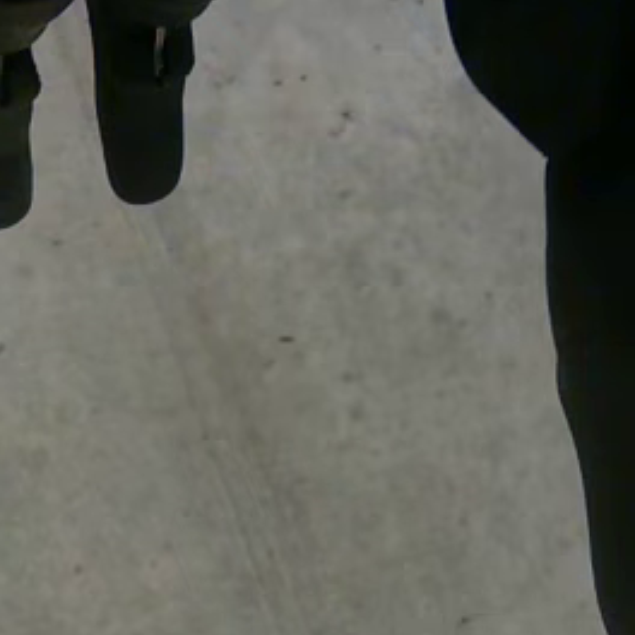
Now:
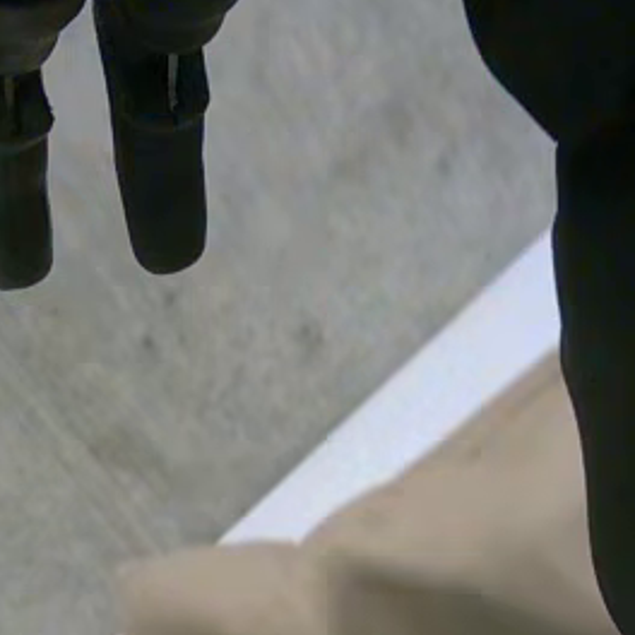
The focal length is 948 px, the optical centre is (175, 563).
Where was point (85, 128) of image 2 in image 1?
[437, 453]
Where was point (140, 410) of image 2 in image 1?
out of view
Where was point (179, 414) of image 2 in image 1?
out of view
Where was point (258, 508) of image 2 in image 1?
out of view
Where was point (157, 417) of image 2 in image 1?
out of view
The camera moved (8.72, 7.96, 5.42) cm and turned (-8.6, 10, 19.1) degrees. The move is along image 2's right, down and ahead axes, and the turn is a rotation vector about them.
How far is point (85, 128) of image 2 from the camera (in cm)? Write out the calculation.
Match in image 1: (437, 453)
Lens distortion: small
Without the rotation = (437, 453) rotated by (8.6, -10, -19.1) degrees = (200, 259)
Parallax in y = 259 - 128 = 131 px
Pixels from centre = 259 - 563 = -304 px
Depth = (focal length * move down - pixels from centre * move ahead) / parallax = (948 * 7.96 - (-304) * 5.42) / 131 = (7546.08 - (-1647.68)) / 131 = 9193.76 / 131 = 70.2 cm
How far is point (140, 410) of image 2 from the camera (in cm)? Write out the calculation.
Match in image 1: out of view, so can't triangulate
Depth by eye ≈ 72.0 cm
